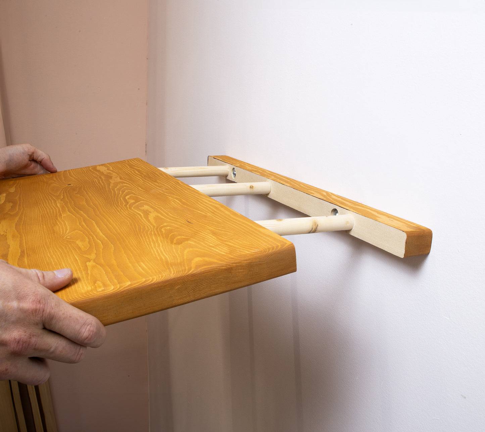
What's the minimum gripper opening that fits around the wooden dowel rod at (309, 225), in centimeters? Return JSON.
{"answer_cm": 1.9}
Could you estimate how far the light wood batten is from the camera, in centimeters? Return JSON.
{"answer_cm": 85.4}
